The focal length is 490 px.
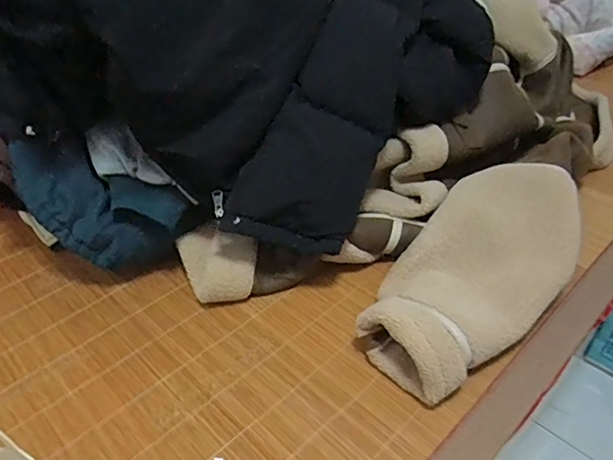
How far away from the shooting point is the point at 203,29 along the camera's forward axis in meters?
0.574

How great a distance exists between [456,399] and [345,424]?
0.123 m

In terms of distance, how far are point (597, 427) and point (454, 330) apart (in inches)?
28.04

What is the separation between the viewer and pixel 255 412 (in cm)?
51.3

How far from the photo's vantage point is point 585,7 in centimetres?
126.3

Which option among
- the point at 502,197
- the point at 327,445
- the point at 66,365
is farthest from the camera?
the point at 502,197

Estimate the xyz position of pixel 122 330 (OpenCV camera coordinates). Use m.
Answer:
(-0.233, 0.129, 0.618)

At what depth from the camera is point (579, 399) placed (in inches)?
40.89

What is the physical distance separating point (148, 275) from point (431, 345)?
41.7cm

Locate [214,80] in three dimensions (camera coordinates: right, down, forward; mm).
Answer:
(-106, -172, 588)

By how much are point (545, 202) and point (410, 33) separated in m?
0.293

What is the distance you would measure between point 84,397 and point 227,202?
0.276 m

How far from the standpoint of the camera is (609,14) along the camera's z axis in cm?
127.0

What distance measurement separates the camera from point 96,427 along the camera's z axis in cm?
51.1

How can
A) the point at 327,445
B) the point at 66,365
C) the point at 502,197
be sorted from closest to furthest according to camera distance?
the point at 327,445 → the point at 66,365 → the point at 502,197

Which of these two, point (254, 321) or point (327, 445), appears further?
point (254, 321)

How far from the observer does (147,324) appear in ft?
2.045

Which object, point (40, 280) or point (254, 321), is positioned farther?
point (40, 280)

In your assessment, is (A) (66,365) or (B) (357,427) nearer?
(B) (357,427)

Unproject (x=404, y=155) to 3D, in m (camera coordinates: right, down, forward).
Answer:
(0.141, -0.105, 0.700)

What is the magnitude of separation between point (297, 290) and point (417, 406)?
0.754 ft

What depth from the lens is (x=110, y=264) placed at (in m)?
0.649

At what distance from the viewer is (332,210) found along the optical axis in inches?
24.56
